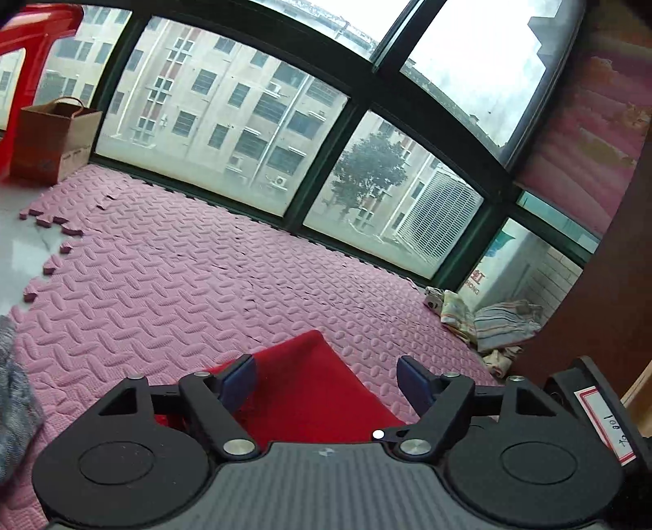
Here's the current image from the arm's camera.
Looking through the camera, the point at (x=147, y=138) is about 58 centimeters away.
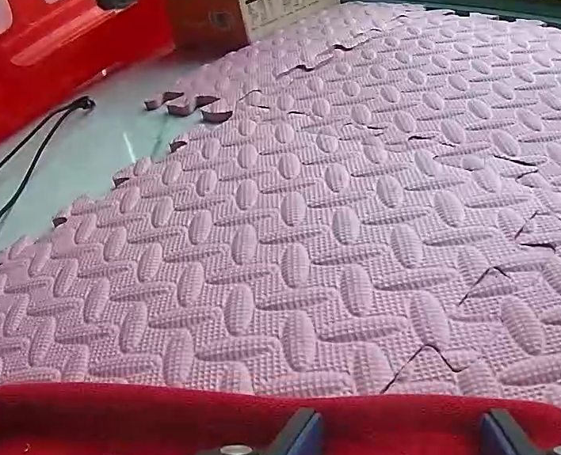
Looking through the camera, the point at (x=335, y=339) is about 24 centimeters away.
